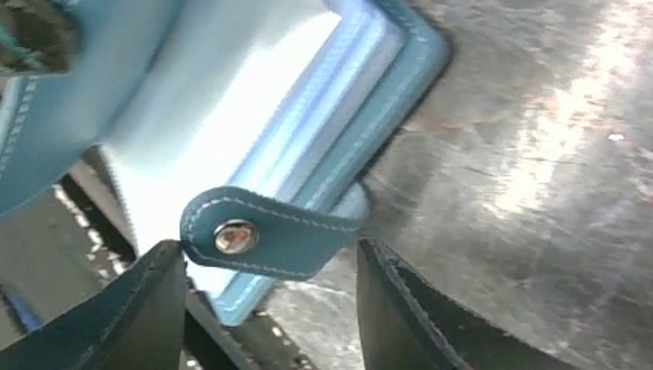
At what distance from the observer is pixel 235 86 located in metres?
0.181

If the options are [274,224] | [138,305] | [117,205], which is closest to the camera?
[138,305]

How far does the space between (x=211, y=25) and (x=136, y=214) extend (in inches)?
2.61

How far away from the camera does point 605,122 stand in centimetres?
13.5

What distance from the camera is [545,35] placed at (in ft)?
0.463

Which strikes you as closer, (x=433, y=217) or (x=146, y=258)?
(x=146, y=258)

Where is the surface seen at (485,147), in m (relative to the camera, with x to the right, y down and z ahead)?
(0.034, -0.008, 0.151)

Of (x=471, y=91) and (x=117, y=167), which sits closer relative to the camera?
(x=471, y=91)

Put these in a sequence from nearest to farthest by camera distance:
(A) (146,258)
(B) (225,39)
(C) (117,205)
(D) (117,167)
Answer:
(A) (146,258) < (B) (225,39) < (D) (117,167) < (C) (117,205)

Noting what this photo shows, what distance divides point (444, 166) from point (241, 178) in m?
0.055

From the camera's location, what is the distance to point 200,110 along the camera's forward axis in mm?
189

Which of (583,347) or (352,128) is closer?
(583,347)

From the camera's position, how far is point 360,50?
6.07 inches

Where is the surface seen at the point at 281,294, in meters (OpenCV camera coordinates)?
(-0.013, 0.031, 0.192)

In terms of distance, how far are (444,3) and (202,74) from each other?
70 millimetres

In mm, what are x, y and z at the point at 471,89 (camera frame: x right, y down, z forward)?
(32, -21, 152)

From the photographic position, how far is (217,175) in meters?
0.188

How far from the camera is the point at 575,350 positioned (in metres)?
0.142

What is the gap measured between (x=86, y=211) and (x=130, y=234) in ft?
0.078

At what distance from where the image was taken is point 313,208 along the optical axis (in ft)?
0.561

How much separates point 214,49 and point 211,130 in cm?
2.2

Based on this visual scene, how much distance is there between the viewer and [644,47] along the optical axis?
0.130m

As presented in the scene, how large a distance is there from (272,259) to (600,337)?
70mm
